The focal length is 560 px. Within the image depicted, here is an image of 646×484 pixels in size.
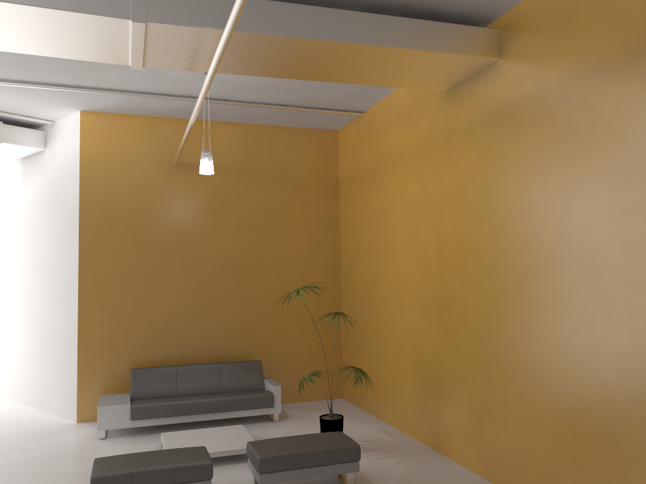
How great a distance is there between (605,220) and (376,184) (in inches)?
163

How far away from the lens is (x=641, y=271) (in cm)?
388

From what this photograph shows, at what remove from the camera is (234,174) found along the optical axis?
8.88m

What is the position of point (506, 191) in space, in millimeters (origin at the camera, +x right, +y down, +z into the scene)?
(1726, -478, 5270)

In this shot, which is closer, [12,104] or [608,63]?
[608,63]

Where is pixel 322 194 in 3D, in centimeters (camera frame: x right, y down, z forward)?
(-2, -80, 935)

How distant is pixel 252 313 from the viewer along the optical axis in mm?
8843

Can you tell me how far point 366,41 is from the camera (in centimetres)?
490

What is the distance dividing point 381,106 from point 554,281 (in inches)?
161

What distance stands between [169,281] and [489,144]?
5172 mm

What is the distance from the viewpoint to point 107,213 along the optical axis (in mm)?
8229

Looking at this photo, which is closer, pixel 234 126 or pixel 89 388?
pixel 89 388

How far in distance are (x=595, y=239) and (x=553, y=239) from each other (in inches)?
17.6

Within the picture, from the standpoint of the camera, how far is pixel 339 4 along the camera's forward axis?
5.08 metres

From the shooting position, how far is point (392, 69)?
5518 mm

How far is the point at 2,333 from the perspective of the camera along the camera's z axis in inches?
387

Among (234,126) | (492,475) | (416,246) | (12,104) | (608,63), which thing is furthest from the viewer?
(234,126)

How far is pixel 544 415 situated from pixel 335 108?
5.21m

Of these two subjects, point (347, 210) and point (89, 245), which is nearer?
point (89, 245)

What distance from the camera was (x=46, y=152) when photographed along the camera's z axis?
29.1 ft

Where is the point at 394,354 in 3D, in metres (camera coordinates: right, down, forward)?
(0.95, 1.50, 7.46)

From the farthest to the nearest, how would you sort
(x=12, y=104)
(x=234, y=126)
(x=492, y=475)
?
1. (x=234, y=126)
2. (x=12, y=104)
3. (x=492, y=475)

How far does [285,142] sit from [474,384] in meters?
5.13
